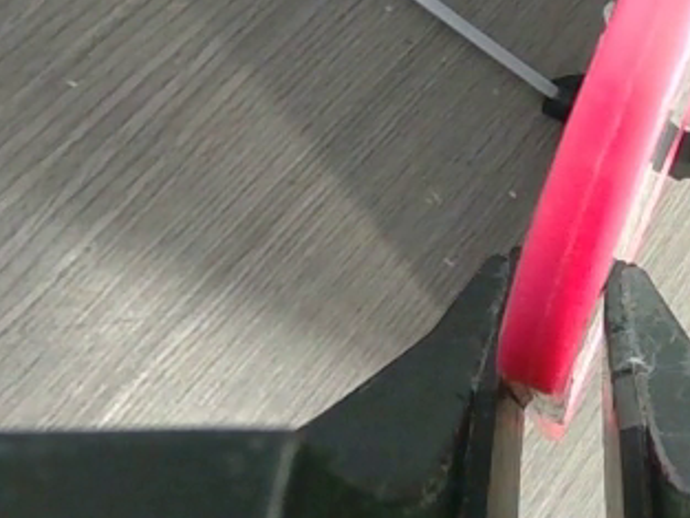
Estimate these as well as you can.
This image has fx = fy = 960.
please estimate depth for the surface at (448, 49)
Give it in cm. Answer in JSON. Answer: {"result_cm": 31.3}
please estimate depth for the surface at (100, 367)
Give it in cm. Answer in JSON. Answer: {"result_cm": 27.1}
please estimate depth for the surface at (3, 144)
Give it in cm. Answer in JSON. Answer: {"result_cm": 25.5}
please estimate depth for the surface at (618, 106)
Give it in cm. Answer in JSON. Answer: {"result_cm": 10.9}
